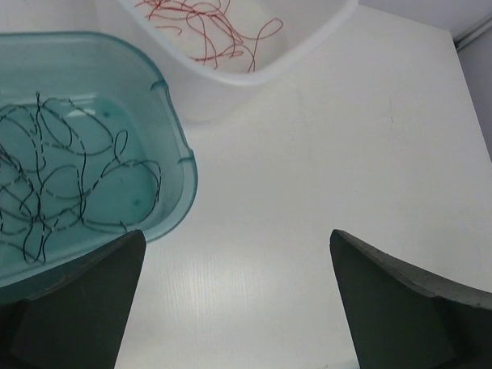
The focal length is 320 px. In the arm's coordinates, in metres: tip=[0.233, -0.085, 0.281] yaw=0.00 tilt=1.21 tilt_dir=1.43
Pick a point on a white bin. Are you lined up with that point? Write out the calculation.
White bin: at (204, 92)
Going straight down, the gripper lands at: (149, 274)
Error right in the image ≈ 0.035 m
Error up in the image ≈ 0.201 m
Image right, in the arm's axes = (cos(yaw), sin(yaw)) = (cos(0.00), sin(0.00)) = (1.000, 0.000)
Image up, in the arm's axes = (-sin(yaw), cos(yaw)) = (0.000, 1.000)
Move = error right × image right + error up × image up = 0.035 × (1.000, 0.000) + 0.201 × (0.000, 1.000) = (0.035, 0.201) m
New position = tip + move = (0.233, -0.085) + (0.035, 0.201) = (0.268, 0.116) m
Length of the move = √(0.035² + 0.201²) = 0.204 m
Lined up (within 0.02 m)? 0.204 ≥ 0.02, so no
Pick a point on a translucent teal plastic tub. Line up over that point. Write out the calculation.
Translucent teal plastic tub: at (77, 112)
Going straight down, the gripper lands at: (149, 274)
Error right in the image ≈ -0.106 m
Error up in the image ≈ 0.204 m
Image right, in the arm's axes = (cos(yaw), sin(yaw)) = (cos(0.00), sin(0.00)) = (1.000, 0.000)
Image up, in the arm's axes = (-sin(yaw), cos(yaw)) = (0.000, 1.000)
Move = error right × image right + error up × image up = -0.106 × (1.000, 0.000) + 0.204 × (0.000, 1.000) = (-0.106, 0.204) m
New position = tip + move = (0.233, -0.085) + (-0.106, 0.204) = (0.127, 0.119) m
Length of the move = √((-0.106)² + 0.204²) = 0.230 m
Lined up already (within 0.02 m)? 0.230 ≥ 0.02, so no
